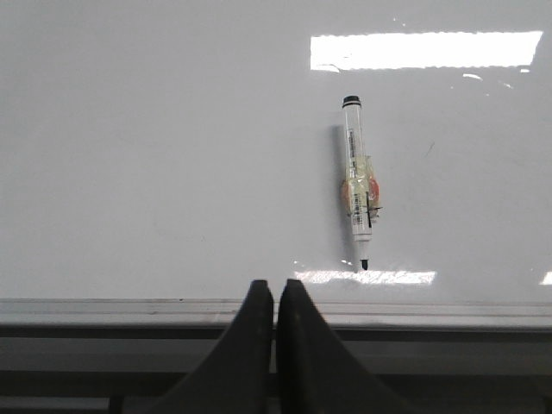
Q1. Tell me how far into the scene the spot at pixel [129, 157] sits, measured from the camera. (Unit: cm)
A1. 35.4 centimetres

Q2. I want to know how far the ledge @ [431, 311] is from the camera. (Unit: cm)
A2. 33.1 centimetres

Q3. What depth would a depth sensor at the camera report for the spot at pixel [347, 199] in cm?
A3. 33.8 centimetres

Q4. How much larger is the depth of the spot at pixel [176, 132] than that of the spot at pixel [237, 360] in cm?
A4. 28.5 centimetres

